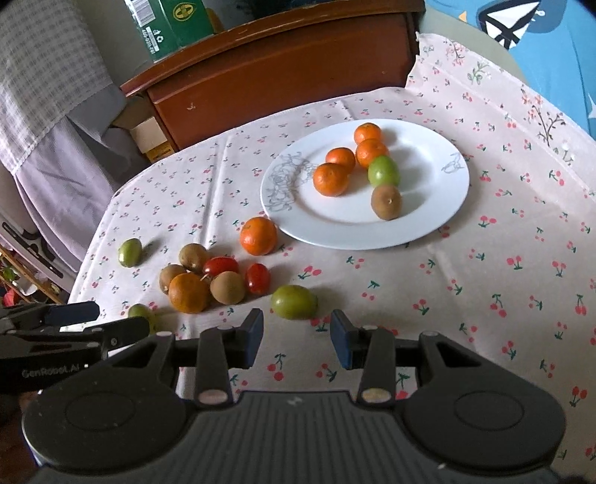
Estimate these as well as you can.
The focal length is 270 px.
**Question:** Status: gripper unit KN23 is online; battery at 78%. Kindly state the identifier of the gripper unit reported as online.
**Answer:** KN23

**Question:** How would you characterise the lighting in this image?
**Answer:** Soft and fairly dim, with gentle shadows.

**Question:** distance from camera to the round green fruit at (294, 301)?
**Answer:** About 6.9 in.

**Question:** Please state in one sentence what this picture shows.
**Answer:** The picture shows a black robotic gripper facing a table with a patterned cloth, on which assorted small fruits lie both on a plate and loose beside it.

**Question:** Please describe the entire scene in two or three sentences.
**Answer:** A table is covered with a pale cloth printed with small red cherries, and a white oval plate on it holds several orange, green and brown fruits. More fruits, including some red ones, lie loose on the cloth near the black jaws of a gripper. Behind the table are a reddish-brown wooden piece of furniture, a green box and draped fabric.

